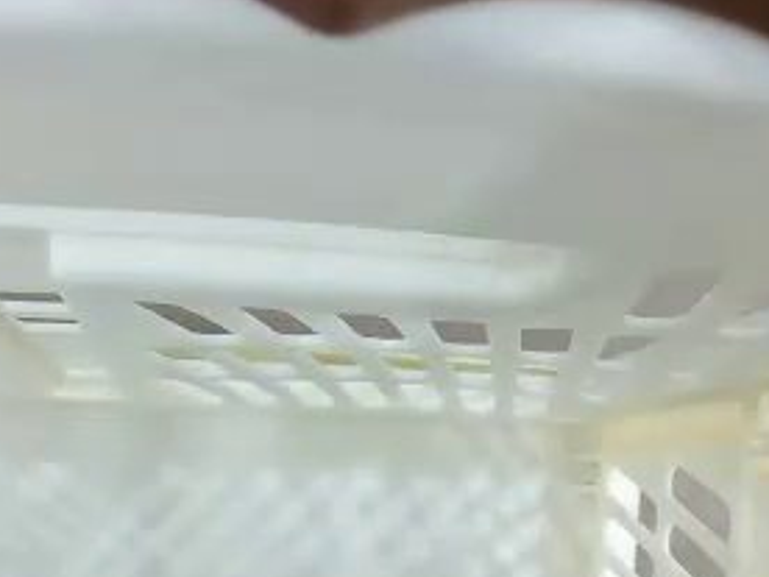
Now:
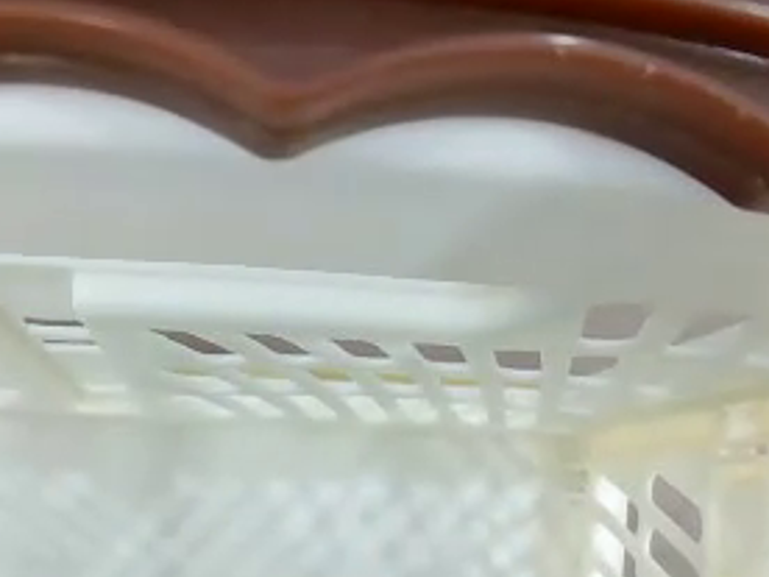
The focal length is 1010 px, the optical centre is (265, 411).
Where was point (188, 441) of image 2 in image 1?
[173, 429]
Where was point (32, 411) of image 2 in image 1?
[6, 396]
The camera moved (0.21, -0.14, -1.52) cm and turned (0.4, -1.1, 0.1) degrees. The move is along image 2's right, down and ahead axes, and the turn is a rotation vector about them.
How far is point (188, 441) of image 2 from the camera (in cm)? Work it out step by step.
Match in image 1: (173, 429)
Lens distortion: small
Without the rotation = (173, 429) rotated by (-0.4, 1.1, -0.1) degrees = (193, 436)
Shift in x = 193 - 188 = 5 px, too small to triangulate
Depth ≈ 23.9 cm
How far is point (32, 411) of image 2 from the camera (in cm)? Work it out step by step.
Match in image 1: (6, 396)
Lens distortion: small
Without the rotation = (6, 396) rotated by (-0.4, 1.1, -0.1) degrees = (27, 404)
Shift in y = 404 - 411 = -7 px, too small to triangulate
Depth ≈ 22.8 cm
